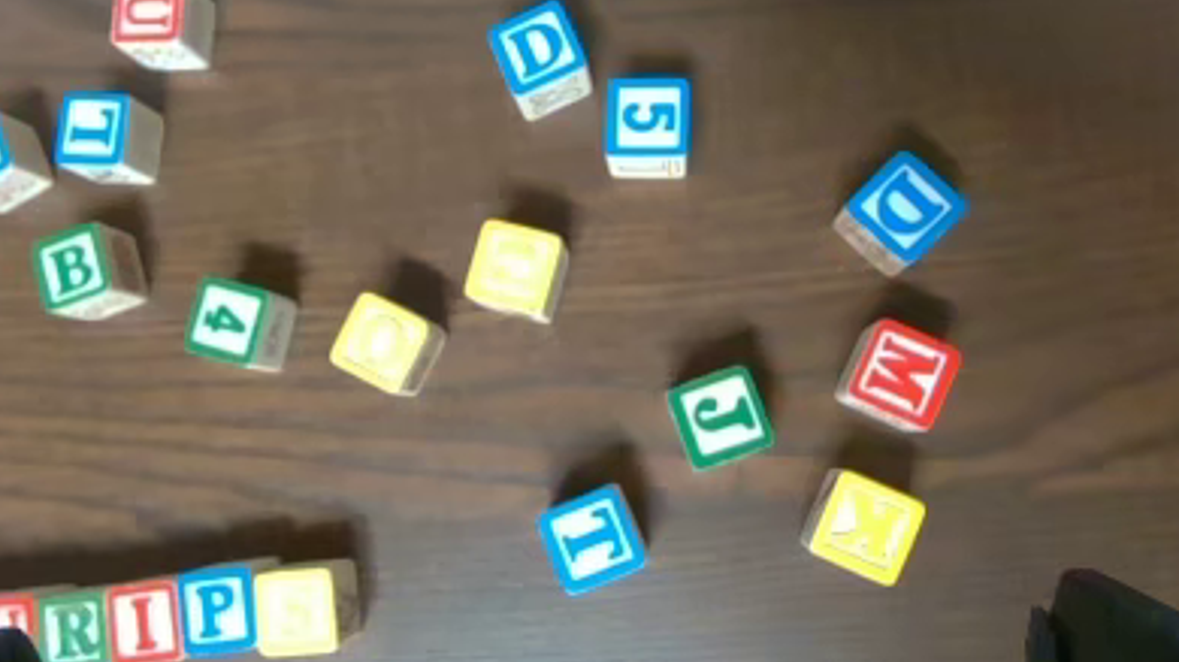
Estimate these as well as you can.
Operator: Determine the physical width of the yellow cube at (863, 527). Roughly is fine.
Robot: ~3 cm
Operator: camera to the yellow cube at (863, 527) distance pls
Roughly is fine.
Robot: ~33 cm
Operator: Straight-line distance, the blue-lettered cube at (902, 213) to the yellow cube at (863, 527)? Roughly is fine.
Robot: ~11 cm
